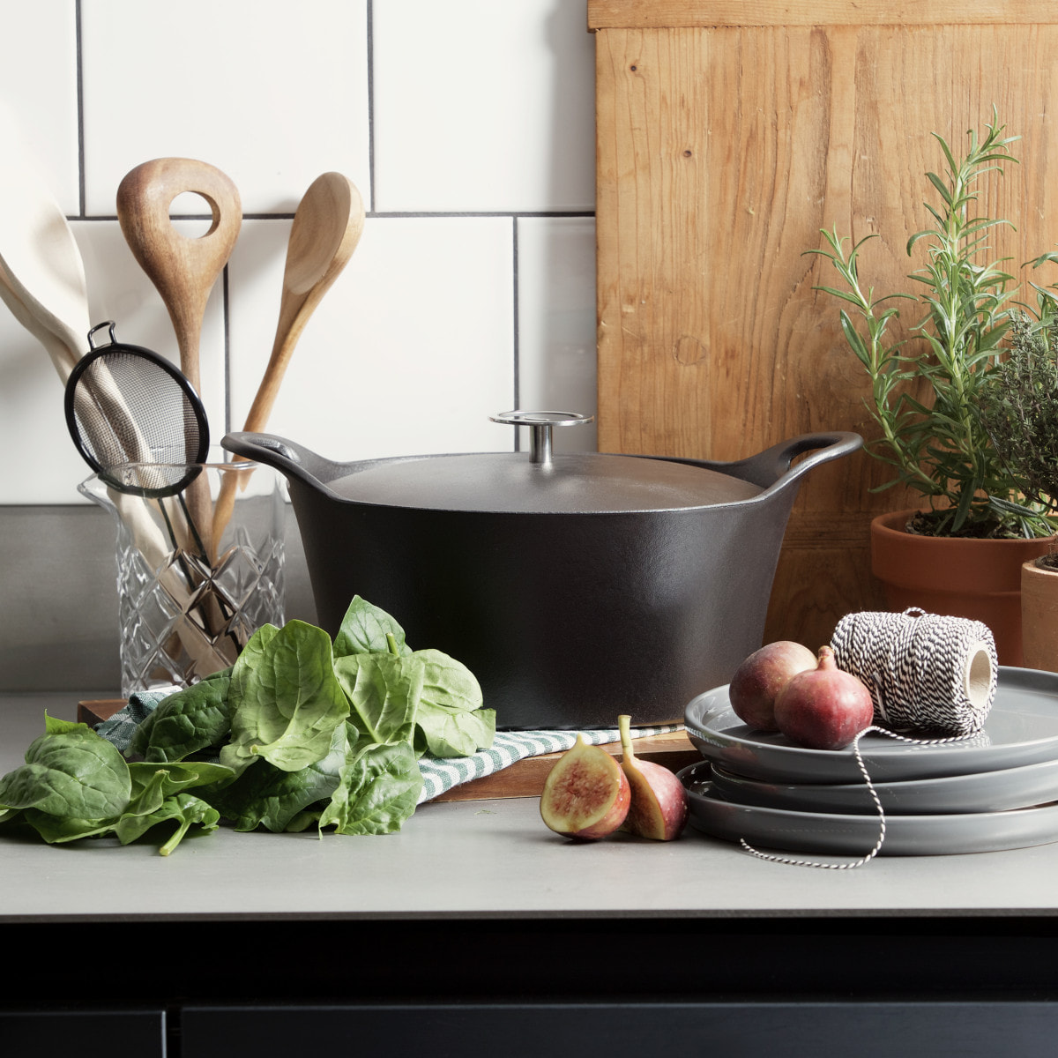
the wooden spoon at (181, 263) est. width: 5.6 centimeters
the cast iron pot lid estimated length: 23.3 centimeters
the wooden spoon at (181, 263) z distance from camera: 112.0 centimeters
